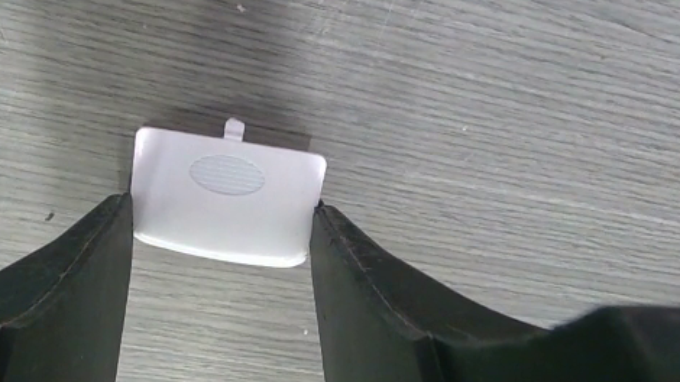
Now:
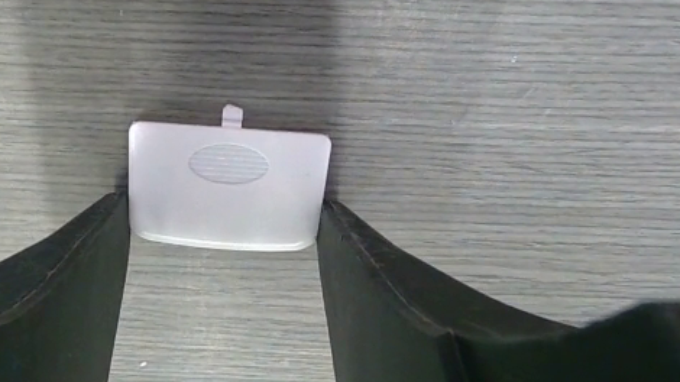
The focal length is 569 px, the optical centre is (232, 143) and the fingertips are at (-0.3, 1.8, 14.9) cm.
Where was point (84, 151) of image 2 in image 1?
[72, 146]
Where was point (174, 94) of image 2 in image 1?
[173, 108]
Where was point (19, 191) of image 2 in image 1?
out of view
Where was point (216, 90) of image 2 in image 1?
[212, 110]
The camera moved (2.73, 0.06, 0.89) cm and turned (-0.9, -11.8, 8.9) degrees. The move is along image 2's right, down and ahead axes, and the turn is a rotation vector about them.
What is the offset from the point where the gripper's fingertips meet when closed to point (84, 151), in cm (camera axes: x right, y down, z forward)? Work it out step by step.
Match in image 1: (72, 146)
Lens distortion: small
With the camera's turn undone = (72, 146) rotated by (0.9, 11.8, -8.9) degrees = (194, 152)
Shift in x = 194 - 84 = 110 px
Pixels from centre = 194 - 232 = -38 px
Depth = (focal length * move right - pixels from centre * move ahead) / shift = (569 * 2.73 - (-38) * 0.89) / 110 = (1553.37 - (-33.82)) / 110 = 1587.19 / 110 = 14.4 cm
Right of the camera = (x - centre x) * depth / focal length = (84 - 232) * 14.4 / 569 = -3.7 cm
Down from the camera = (y - centre y) * depth / focal length = (151 - 143) * 14.4 / 569 = 0.2 cm
Offset = (right, down, depth) - fingertips = (-3.7, 0.2, 14.4) - (-0.3, 1.8, 14.9) = (-3.4, -1.6, -0.5) cm
Between the fingers? maybe
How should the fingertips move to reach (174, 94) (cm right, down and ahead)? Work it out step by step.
Match in image 1: (173, 108)
Lens distortion: small
With the camera's turn undone = (173, 108) rotated by (0.9, 11.8, -8.9) degrees = (285, 100)
Shift in x = 285 - 174 = 111 px
Pixels from centre = 285 - 232 = 53 px
Depth = (focal length * move right - pixels from centre * move ahead) / shift = (569 * 2.73 - 53 * 0.89) / 111 = (1553.37 - 47.17) / 111 = 1506.2 / 111 = 13.6 cm
Right of the camera = (x - centre x) * depth / focal length = (174 - 232) * 13.6 / 569 = -1.4 cm
Down from the camera = (y - centre y) * depth / focal length = (94 - 143) * 13.6 / 569 = -1.2 cm
Offset = (right, down, depth) - fingertips = (-1.4, -1.2, 13.6) - (-0.3, 1.8, 14.9) = (-1.1, -3.0, -1.3) cm
Between the fingers? no
